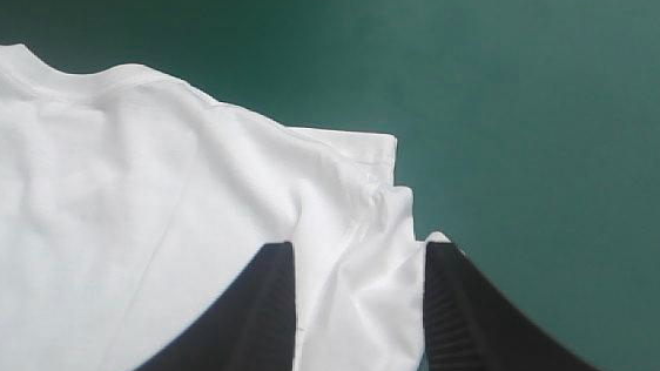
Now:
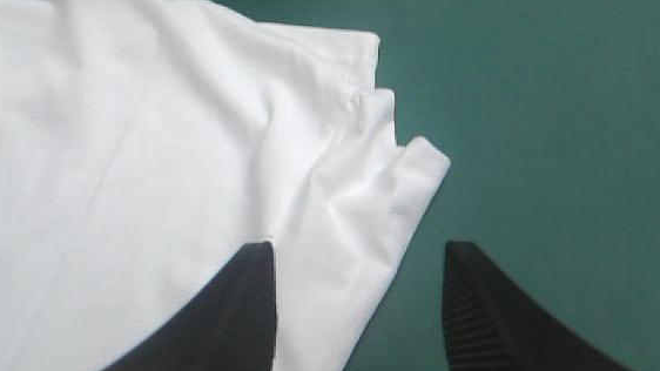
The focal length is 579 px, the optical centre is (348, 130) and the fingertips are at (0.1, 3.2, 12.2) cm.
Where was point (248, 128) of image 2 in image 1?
[279, 225]
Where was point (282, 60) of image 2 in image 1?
[309, 161]
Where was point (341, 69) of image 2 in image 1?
[362, 168]
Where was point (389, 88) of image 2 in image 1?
[407, 186]
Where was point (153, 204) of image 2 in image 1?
[191, 298]
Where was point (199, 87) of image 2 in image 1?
[234, 187]
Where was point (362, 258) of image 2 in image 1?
[386, 351]
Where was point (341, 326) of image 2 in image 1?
out of view
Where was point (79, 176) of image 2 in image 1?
[124, 272]
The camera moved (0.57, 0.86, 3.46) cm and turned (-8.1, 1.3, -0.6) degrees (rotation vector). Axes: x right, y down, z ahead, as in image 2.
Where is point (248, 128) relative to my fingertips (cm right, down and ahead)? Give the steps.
Match in image 1: (279, 225)
Lens distortion: small
With the camera's turn undone = (279, 225) rotated by (8.1, -1.3, 0.6) degrees = (266, 142)
Shift in x = 266 - 248 = 18 px
Pixels from centre = 266 - 348 = -82 px
Depth = (focal length × move right - pixels from centre × move ahead) / shift = (579 × 0.57 - (-82) × 3.46) / 18 = (330.03 - (-283.72)) / 18 = 613.75 / 18 = 34.1 cm
Right of the camera = (x - centre x) × depth / focal length = (248 - 348) × 34.1 / 579 = -5.9 cm
Down from the camera = (y - centre y) × depth / focal length = (128 - 130) × 34.1 / 579 = -0.1 cm
From the fingertips = (right, down, depth) - fingertips = (-5.9, -0.1, 34.1) - (0.1, 3.2, 12.2) = (-6.0, -3.3, 21.9) cm
Is that point where the fingertips would close? no
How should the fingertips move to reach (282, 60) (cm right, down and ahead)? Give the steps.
Match in image 1: (309, 161)
Lens distortion: small
With the camera's turn undone = (309, 161) rotated by (8.1, -1.3, 0.6) degrees = (296, 78)
Shift in y = 78 - 60 = 18 px
Pixels from centre = 78 - 130 = -52 px
Depth = (focal length × move down - pixels from centre × move ahead) / shift = (579 × 0.86 - (-52) × 3.46) / 18 = (497.94 - (-179.92)) / 18 = 677.86 / 18 = 37.7 cm
Right of the camera = (x - centre x) × depth / focal length = (282 - 348) × 37.7 / 579 = -4.3 cm
Down from the camera = (y - centre y) × depth / focal length = (60 - 130) × 37.7 / 579 = -4.6 cm
From the fingertips = (right, down, depth) - fingertips = (-4.3, -4.6, 37.7) - (0.1, 3.2, 12.2) = (-4.4, -7.8, 25.5) cm
Is that point where the fingertips would close? no
